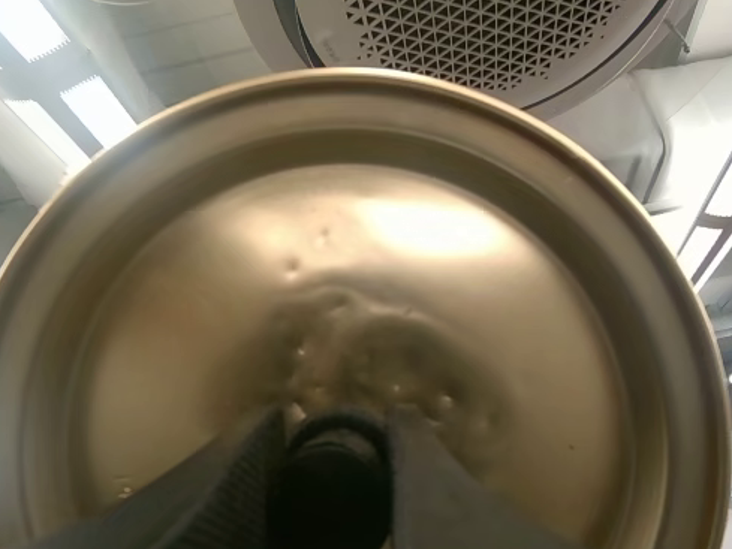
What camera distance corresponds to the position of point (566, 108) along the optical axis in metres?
1.34

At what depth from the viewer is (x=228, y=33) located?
6.740 feet

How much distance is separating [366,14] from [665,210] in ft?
4.50

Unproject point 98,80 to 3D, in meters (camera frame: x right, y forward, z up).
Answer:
(-0.583, 1.300, 0.425)

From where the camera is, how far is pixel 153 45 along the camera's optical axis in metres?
2.06

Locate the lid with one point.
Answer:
(357, 267)

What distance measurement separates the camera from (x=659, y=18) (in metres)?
1.15

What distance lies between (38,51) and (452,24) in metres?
0.83

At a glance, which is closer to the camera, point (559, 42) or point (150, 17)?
point (559, 42)

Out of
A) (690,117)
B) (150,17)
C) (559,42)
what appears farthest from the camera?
(150,17)

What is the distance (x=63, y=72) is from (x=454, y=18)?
81.8 cm

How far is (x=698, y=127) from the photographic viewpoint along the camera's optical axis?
1.72m

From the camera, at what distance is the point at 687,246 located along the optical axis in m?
1.96

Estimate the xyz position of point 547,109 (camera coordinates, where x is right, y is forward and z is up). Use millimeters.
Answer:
(424, 1340, 385)

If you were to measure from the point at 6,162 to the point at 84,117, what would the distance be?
1.20 m

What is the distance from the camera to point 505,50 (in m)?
1.18

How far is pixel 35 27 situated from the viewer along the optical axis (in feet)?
3.82

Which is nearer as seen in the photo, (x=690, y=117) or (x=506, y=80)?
(x=506, y=80)
